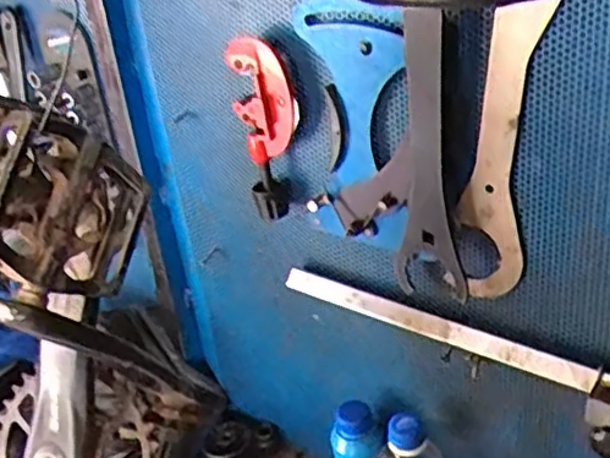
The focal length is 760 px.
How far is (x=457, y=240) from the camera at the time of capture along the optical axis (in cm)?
56.0

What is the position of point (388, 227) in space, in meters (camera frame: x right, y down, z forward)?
(0.064, -0.001, 0.589)

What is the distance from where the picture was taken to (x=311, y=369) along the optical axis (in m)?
0.780

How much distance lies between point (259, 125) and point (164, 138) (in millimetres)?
157

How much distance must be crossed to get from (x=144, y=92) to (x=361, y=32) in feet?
0.845

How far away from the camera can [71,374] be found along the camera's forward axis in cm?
49.6

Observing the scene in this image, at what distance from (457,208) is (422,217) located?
27 mm

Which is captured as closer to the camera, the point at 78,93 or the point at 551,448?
the point at 551,448

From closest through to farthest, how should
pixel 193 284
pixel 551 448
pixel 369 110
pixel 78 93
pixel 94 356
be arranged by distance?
pixel 94 356
pixel 369 110
pixel 551 448
pixel 78 93
pixel 193 284

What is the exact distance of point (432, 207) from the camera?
0.543 meters

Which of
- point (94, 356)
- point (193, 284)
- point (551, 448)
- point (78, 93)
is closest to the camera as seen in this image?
point (94, 356)

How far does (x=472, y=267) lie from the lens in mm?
568

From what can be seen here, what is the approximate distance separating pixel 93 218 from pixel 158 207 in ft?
0.959

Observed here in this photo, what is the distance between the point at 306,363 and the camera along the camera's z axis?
780 millimetres

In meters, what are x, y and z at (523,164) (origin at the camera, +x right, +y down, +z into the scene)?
(0.149, -0.044, 0.516)

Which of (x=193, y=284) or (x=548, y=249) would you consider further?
(x=193, y=284)

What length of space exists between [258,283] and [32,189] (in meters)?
0.328

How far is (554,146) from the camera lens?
50.4 cm

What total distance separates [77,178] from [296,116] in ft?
0.690

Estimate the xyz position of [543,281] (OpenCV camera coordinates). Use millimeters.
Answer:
(173, 38, 552)

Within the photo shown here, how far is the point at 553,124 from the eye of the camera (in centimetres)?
49.7

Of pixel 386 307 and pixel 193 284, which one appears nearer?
pixel 386 307

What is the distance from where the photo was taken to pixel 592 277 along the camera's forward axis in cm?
53.0
